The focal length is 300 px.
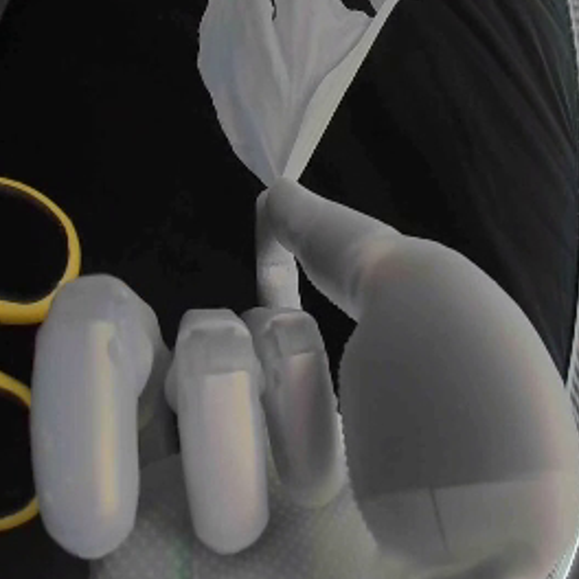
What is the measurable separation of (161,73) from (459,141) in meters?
0.704

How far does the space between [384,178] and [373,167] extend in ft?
0.108

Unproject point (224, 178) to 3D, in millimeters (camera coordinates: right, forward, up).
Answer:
(-111, 484, 148)

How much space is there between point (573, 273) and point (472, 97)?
903 mm

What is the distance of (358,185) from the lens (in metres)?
0.576

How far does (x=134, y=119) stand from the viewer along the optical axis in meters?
0.432

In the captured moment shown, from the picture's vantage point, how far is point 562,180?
34.15 inches

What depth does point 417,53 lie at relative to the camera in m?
0.595

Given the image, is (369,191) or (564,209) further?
(564,209)

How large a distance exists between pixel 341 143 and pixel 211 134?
0.823 feet

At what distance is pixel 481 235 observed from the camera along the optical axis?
2.322ft

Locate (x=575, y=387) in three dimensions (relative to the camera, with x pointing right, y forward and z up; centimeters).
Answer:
(126.0, 89.3, -37.0)

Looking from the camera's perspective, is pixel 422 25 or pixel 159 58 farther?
pixel 422 25

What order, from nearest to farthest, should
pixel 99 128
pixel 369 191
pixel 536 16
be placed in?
pixel 99 128 < pixel 369 191 < pixel 536 16

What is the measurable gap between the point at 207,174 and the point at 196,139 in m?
0.052

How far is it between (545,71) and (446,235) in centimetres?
91.2

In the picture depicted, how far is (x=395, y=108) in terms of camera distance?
1.930ft

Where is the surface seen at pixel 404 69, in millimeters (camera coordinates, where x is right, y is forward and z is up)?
(259, 587, 420)

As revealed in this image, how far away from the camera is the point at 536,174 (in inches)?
31.19

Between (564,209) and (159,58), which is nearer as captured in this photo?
(159,58)

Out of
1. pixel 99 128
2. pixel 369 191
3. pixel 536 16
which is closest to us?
pixel 99 128

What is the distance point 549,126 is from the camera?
0.814m

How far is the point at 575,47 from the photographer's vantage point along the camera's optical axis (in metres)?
0.876
